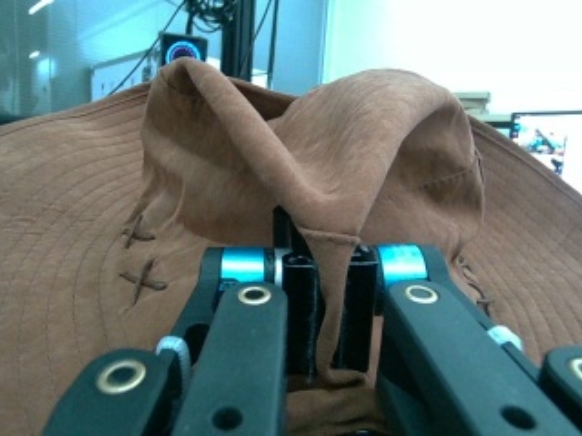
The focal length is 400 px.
**Question:** For this image, determine the depth of point <326, 51>. I need it in meters. Roughly is fine.
**Answer:** 3.3 m

**Question:** Please verify whether the lens is less than 0.7 m from point <217, 39>.
**Answer:** no

**Question:** What's the z-distance of point <548, 35> from the camera, in meters? Roughly is fine.
**Answer:** 2.5 m

**Question:** Which of the two, point <357, 356> or point <486, 71>, is further from the camera?
**Answer:** point <486, 71>

